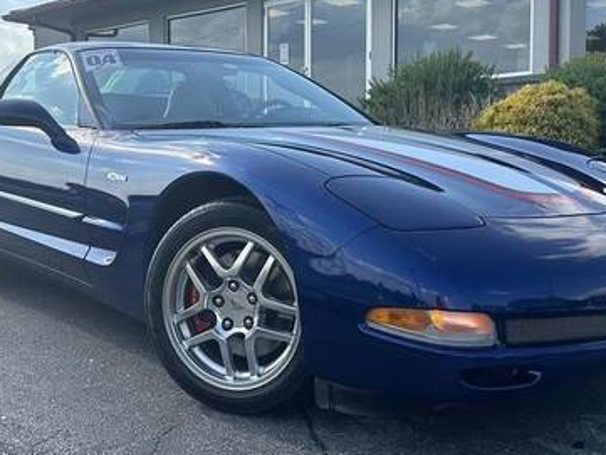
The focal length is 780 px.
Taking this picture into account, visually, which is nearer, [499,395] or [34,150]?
[499,395]

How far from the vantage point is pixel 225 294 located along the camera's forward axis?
266cm

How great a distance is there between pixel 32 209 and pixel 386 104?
202 inches

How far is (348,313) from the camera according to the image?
7.36ft

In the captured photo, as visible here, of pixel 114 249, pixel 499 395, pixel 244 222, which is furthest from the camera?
pixel 114 249

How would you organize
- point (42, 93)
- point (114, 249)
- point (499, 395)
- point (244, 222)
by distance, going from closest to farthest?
point (499, 395) → point (244, 222) → point (114, 249) → point (42, 93)

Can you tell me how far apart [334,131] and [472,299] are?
138cm

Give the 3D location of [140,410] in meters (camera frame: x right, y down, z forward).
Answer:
(-0.55, 0.62, 2.72)

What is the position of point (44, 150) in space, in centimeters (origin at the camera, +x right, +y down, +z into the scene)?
(-114, -34, 348)

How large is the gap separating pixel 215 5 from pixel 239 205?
11.7 meters

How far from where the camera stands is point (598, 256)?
7.44 feet

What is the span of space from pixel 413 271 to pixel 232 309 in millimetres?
757

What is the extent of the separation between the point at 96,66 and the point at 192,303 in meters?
1.44

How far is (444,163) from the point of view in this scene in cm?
277

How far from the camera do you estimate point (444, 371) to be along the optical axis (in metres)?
2.13

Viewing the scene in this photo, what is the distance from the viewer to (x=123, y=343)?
3409 mm

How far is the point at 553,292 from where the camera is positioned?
7.06ft

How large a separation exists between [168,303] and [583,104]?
473 centimetres

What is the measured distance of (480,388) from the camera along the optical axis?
7.05 feet

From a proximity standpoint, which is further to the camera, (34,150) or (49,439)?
(34,150)

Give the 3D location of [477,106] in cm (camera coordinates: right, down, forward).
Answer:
(170, -118, 755)

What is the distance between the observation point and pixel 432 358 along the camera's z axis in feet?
6.99

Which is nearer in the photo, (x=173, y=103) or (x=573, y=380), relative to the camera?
(x=573, y=380)
